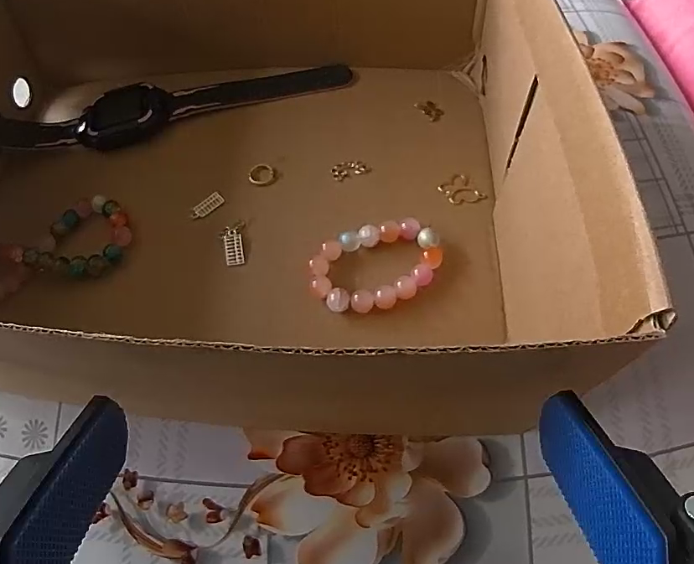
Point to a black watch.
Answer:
(121, 121)

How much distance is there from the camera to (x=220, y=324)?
0.708 feet

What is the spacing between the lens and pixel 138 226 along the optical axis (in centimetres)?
23.9

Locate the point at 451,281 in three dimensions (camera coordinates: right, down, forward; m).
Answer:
(0.046, 0.000, 0.222)

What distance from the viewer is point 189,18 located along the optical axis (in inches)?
10.06

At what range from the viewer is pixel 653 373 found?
18.7 cm

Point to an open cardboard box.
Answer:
[239,385]

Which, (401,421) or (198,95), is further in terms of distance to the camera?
(198,95)

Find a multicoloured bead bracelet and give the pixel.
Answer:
(92, 234)

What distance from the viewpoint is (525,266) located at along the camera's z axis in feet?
0.605

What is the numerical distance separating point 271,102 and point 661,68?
251mm

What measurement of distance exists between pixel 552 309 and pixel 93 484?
0.135 meters

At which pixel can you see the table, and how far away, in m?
(406, 548), 0.173 m

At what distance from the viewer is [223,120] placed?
0.889 feet

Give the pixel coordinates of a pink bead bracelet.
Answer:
(377, 267)

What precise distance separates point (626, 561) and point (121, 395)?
14.2 centimetres

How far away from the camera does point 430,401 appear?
133mm

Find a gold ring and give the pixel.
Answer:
(261,175)

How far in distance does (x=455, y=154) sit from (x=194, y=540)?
0.216 meters

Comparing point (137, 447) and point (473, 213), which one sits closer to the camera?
point (137, 447)

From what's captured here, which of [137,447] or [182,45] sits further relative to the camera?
[182,45]

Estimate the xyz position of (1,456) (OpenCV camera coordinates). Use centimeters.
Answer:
(-15.8, 8.2, 18.8)

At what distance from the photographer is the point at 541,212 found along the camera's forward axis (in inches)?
6.51
